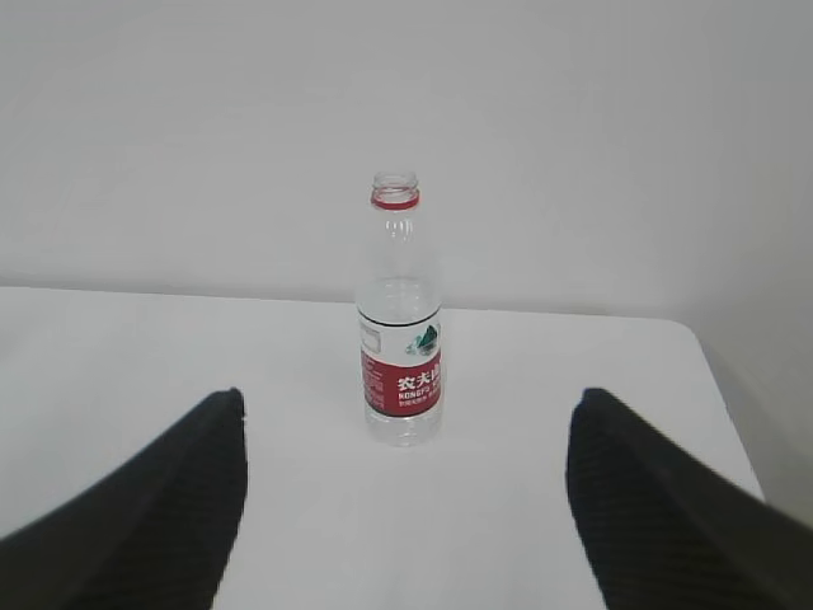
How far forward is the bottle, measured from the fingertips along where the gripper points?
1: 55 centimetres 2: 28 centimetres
2
